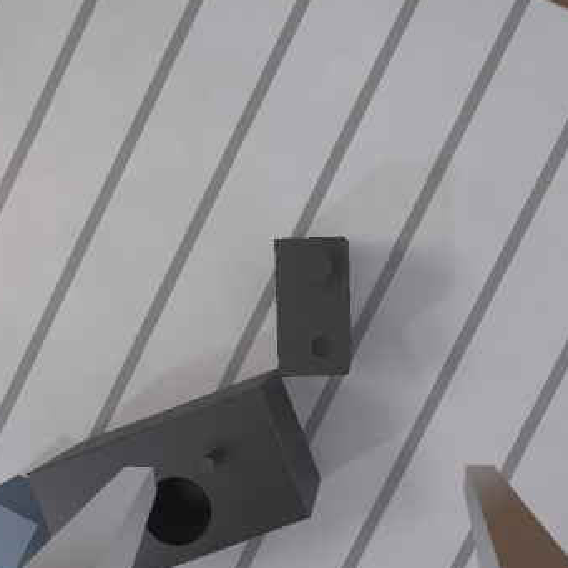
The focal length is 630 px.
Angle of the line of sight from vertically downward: 9°
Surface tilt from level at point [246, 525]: 0°
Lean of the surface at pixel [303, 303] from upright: 90°
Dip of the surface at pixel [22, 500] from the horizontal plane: 90°
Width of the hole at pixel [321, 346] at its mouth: 1 cm
